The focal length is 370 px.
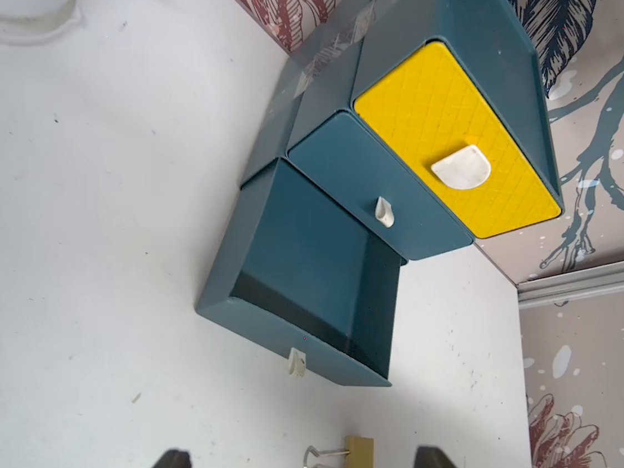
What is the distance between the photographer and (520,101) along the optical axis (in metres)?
0.323

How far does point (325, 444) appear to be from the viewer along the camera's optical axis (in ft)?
1.184

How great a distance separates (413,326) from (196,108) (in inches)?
14.84

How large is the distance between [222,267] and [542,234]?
69.6cm

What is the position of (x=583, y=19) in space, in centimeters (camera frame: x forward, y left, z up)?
(47.1, -32.9, 24.3)

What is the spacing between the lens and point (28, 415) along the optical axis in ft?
0.719

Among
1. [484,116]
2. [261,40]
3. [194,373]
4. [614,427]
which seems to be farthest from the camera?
[614,427]

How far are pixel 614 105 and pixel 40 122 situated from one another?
69.0 cm

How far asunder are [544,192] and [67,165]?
1.193ft

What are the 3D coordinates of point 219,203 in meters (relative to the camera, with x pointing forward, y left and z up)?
(0.359, 0.090, 0.027)

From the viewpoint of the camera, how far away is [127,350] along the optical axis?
0.267m

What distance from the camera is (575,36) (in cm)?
48.9

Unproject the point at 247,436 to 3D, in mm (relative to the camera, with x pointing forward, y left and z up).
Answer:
(309, 55, -161)

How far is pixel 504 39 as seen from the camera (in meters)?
0.347

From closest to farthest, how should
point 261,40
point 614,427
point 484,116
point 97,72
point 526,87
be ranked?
point 484,116 → point 97,72 → point 526,87 → point 261,40 → point 614,427

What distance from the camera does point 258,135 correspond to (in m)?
0.413

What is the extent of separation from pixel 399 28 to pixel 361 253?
261 millimetres

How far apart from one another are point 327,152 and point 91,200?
185 millimetres

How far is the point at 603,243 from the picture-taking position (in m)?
0.759

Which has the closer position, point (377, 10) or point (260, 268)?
point (377, 10)

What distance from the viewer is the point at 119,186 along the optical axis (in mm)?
300

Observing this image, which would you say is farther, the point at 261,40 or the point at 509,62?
the point at 261,40

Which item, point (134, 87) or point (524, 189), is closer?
point (524, 189)
